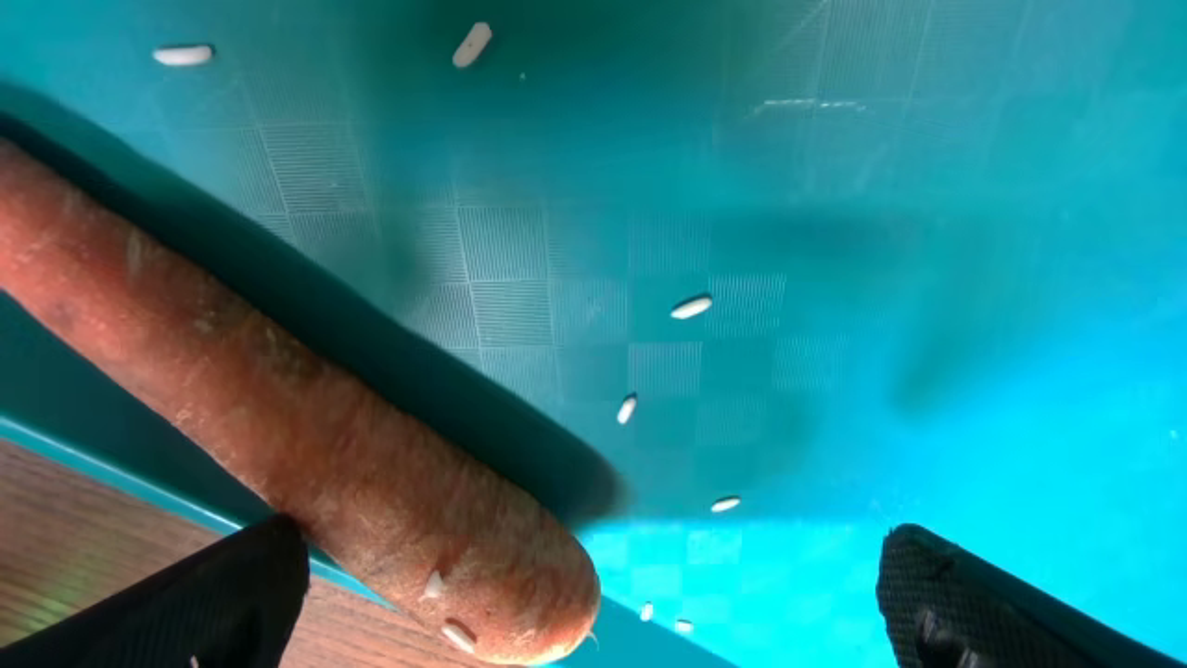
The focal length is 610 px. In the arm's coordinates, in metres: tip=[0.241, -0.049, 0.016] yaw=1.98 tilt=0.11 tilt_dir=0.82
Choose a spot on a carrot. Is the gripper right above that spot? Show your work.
Carrot: at (427, 526)
Where the gripper would land: (584, 444)
Gap right in the image ≈ -0.025 m
Gap up in the image ≈ 0.002 m
Image right, in the arm's axes = (cos(yaw), sin(yaw)) = (cos(1.98), sin(1.98)) = (-0.398, 0.917)
Image up, in the arm's axes = (-sin(yaw), cos(yaw)) = (-0.917, -0.398)
Move = gap right * image right + gap up * image up = -0.025 * (-0.398, 0.917) + 0.002 * (-0.917, -0.398) = (0.008, -0.024) m
New position = tip + move = (0.241, -0.049) + (0.008, -0.024) = (0.249, -0.073) m
Distance to move = sqrt(0.008^2 + (-0.024)^2) = 0.025 m
Lined up (within 0.02 m)? 0.025 >= 0.02, so no
